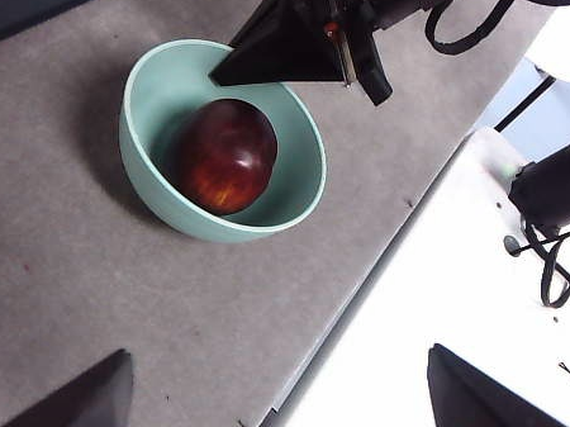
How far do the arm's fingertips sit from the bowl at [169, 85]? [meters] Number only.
0.247
